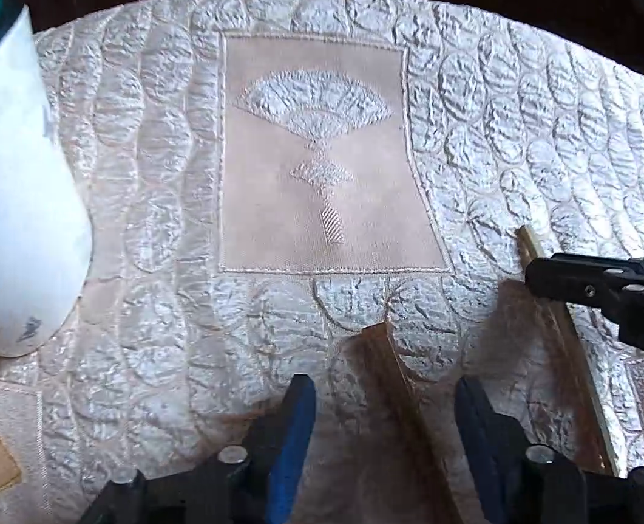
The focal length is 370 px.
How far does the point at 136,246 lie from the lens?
13.2 cm

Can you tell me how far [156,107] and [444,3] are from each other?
0.15 m

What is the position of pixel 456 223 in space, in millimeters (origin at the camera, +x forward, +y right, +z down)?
(152, 57, -17)

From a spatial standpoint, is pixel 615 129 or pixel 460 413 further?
pixel 615 129

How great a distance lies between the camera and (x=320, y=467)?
0.340ft

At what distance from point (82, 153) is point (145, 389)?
111 mm

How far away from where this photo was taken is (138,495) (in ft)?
0.21

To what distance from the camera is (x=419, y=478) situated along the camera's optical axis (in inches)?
4.10

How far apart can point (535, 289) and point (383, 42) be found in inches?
5.29

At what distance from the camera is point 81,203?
0.14m

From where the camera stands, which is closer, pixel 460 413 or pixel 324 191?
pixel 460 413

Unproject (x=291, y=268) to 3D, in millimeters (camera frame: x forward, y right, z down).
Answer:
(134, -11, 2)

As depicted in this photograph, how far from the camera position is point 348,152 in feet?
0.52

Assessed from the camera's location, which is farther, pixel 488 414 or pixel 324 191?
pixel 324 191

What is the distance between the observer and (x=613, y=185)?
0.17 meters

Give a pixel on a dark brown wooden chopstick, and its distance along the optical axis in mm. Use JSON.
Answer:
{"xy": [411, 419], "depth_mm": 113}

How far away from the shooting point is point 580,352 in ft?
0.41

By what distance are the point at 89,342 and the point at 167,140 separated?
89 mm
